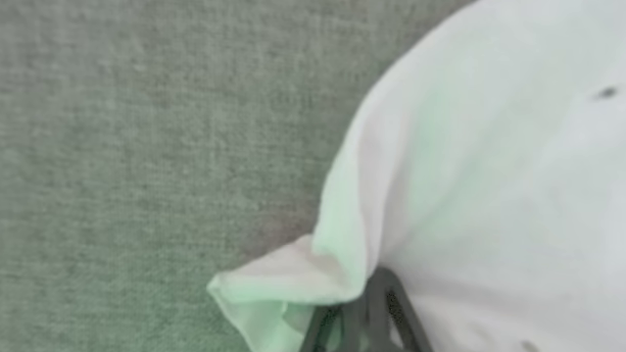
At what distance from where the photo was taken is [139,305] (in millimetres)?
110

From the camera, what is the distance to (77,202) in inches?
4.35

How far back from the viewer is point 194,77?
10.7cm

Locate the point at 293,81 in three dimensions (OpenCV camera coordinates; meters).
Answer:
(-0.004, -0.019, 0.104)

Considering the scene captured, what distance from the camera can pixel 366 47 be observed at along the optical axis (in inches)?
3.95

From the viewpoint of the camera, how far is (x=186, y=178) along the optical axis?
10.9cm

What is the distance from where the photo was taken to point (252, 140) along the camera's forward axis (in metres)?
0.106

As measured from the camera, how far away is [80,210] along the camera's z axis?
11.1cm

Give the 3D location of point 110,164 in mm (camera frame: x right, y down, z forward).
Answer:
(-42, -2, 110)

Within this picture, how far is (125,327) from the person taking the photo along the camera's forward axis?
0.363 feet

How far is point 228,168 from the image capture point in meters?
0.107

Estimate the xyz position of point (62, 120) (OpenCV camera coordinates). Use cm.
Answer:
(-4.9, -1.1, 10.5)
